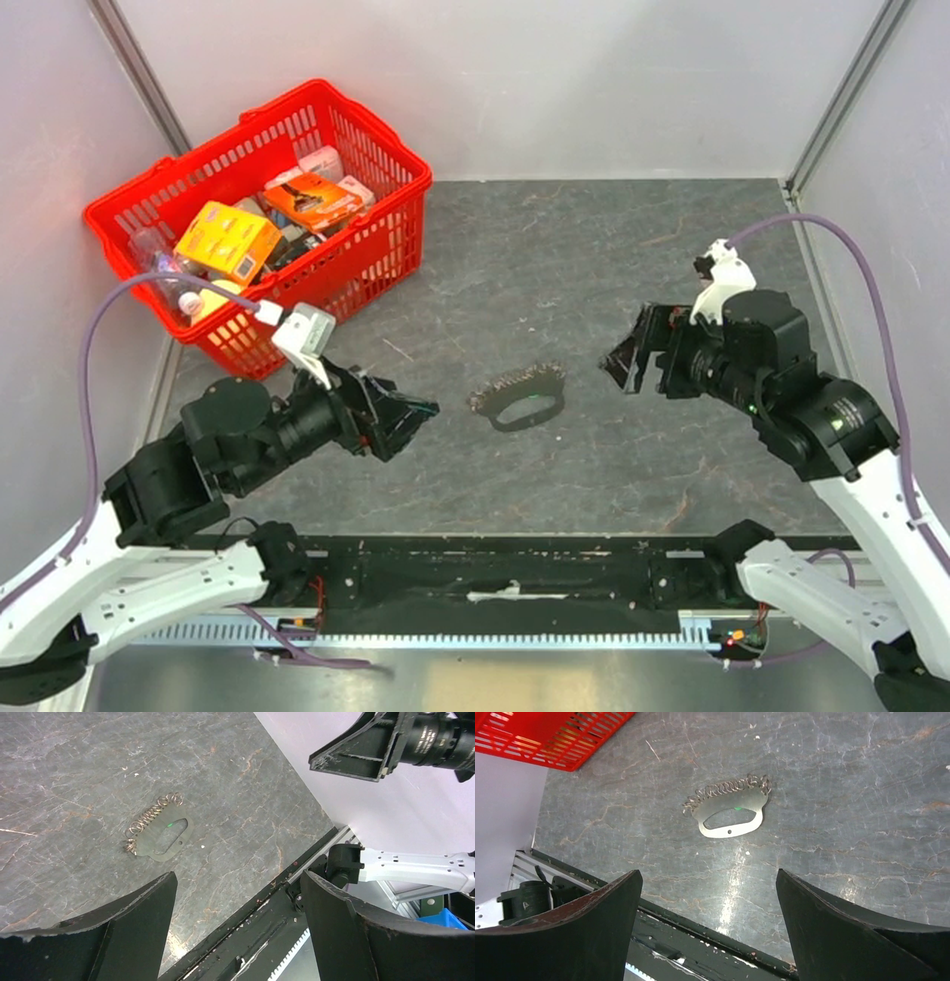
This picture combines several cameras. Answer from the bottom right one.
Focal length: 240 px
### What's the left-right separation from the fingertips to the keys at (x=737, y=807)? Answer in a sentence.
The horizontal offset in the image from the tool tip to the keys at (x=737, y=807) is 5.0 centimetres to the right.

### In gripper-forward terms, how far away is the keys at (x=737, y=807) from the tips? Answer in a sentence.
The keys at (x=737, y=807) lies ahead of the gripper tips, along the gripper axis, by 24.3 centimetres.

